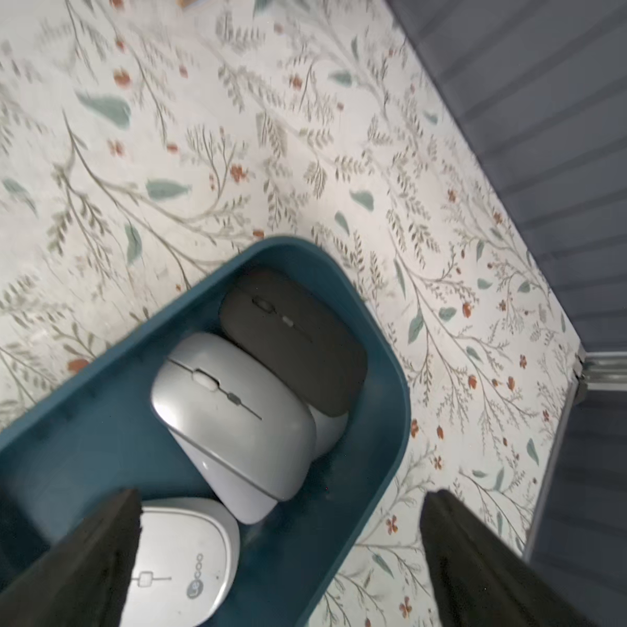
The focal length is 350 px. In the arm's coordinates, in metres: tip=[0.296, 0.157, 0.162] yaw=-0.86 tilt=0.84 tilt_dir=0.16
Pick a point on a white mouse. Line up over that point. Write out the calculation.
White mouse: at (240, 423)
Where the gripper would land: (177, 446)
Error right in the picture: about 0.025 m
Error up in the picture: about 0.014 m
Picture right, in the arm's axes = (cos(yaw), sin(yaw)) = (cos(-0.86), sin(-0.86)) = (0.652, -0.758)
Picture up, in the arm's axes = (-sin(yaw), cos(yaw)) = (0.758, 0.652)
Move = error right * picture right + error up * picture up = 0.025 * (0.652, -0.758) + 0.014 * (0.758, 0.652) = (0.027, -0.010) m
Target = tip + move = (0.296, 0.157) + (0.027, -0.010) = (0.323, 0.147) m
Length of the move = sqrt(0.027^2 + (-0.010)^2) = 0.029 m
Lined up already (within 0.02 m)? 0.029 >= 0.02, so no
